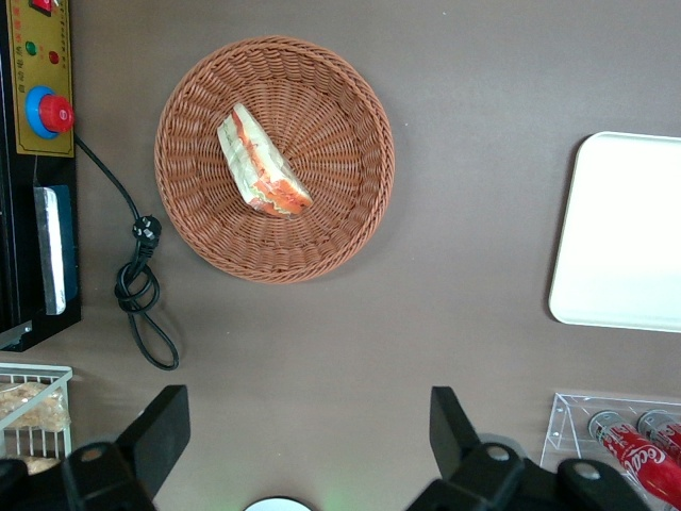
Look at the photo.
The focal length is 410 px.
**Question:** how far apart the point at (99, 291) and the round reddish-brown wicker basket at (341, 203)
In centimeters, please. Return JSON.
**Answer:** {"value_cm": 36.7}

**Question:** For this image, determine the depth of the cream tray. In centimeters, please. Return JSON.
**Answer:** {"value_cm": 56.2}

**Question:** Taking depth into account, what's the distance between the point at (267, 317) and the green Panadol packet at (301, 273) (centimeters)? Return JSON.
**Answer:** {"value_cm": null}

